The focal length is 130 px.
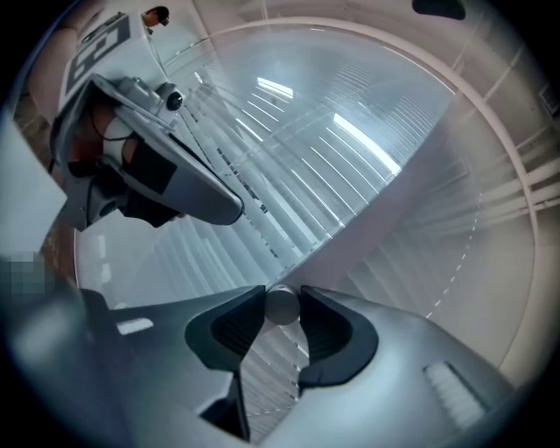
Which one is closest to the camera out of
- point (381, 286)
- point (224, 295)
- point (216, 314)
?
point (216, 314)

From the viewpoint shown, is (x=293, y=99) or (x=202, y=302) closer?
(x=202, y=302)

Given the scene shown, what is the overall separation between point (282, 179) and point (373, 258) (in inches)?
5.78

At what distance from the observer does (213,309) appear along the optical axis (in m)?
0.06

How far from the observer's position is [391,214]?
0.12 m

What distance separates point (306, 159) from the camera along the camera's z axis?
0.16 m

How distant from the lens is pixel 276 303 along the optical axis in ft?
0.33

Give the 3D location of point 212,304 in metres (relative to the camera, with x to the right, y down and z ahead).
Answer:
(-0.040, 0.048, 0.065)

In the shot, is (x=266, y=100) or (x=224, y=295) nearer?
(x=224, y=295)

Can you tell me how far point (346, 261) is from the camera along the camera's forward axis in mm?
119

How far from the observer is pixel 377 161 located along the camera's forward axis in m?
0.14

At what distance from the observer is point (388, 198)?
0.12m

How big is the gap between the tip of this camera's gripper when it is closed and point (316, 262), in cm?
4.1

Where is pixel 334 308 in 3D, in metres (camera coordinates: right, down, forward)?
(0.031, 0.051, 0.066)

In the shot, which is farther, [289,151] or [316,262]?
[289,151]

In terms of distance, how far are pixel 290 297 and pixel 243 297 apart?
4.0cm

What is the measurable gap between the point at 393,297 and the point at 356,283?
5.9cm

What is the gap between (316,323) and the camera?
81 millimetres

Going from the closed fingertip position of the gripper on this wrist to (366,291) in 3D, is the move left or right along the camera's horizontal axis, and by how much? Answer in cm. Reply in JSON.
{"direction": "right", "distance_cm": 10.8}

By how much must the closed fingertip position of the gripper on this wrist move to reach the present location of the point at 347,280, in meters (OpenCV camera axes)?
(0.083, 0.014, 0.027)

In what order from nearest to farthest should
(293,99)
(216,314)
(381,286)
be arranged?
1. (216,314)
2. (381,286)
3. (293,99)

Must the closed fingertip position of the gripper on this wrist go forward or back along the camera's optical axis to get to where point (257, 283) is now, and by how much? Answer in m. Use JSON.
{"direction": "forward", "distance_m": 0.039}

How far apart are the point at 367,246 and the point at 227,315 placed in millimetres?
138

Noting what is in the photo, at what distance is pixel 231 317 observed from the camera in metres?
0.06

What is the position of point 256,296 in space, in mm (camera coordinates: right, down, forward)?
(-19, 58, 93)

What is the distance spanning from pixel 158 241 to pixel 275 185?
8.86 inches

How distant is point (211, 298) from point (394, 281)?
0.19 metres
